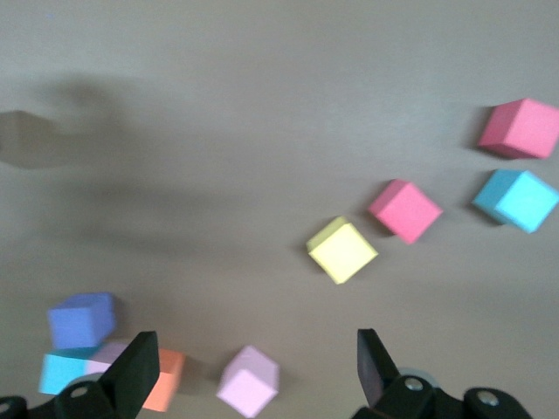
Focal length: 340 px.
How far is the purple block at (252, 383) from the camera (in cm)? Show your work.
Real span ≈ 8.0 cm
Endpoints: (228, 366), (271, 398)
Span in pixels = √((271 - 228)² + (398 - 366)²) = 54 px
Distance from the camera = focal length · real span / span in pixels = 340 · 8.0 / 54 = 50.4 cm
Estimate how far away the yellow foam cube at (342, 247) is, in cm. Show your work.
Real span ≈ 6.7 cm
Endpoints: (322, 266), (359, 233)
Span in pixels = √((359 - 322)² + (266 - 233)²) = 50 px
Distance from the camera = focal length · real span / span in pixels = 340 · 6.7 / 50 = 45.6 cm
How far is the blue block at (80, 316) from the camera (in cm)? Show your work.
Real span ≈ 8.2 cm
Endpoints: (78, 294), (84, 347)
Span in pixels = √((84 - 78)² + (347 - 294)²) = 53 px
Distance from the camera = focal length · real span / span in pixels = 340 · 8.2 / 53 = 52.6 cm
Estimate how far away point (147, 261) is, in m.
0.523
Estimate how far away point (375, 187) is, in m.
0.493
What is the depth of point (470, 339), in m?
0.527
